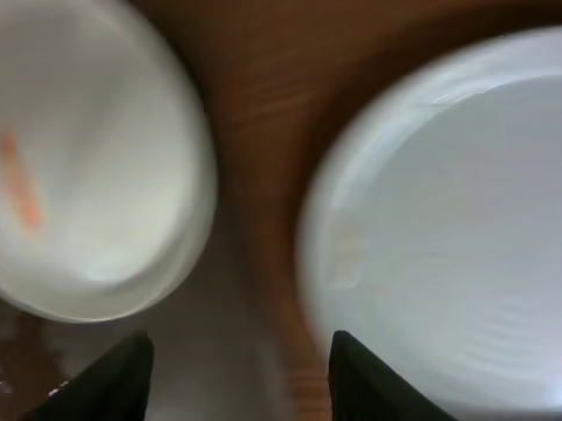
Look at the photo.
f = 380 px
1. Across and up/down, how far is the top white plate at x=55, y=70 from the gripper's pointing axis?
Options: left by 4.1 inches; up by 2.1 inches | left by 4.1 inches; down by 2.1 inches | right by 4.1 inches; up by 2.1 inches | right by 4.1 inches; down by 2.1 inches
left by 4.1 inches; up by 2.1 inches
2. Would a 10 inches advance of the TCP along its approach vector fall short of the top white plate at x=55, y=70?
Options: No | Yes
No
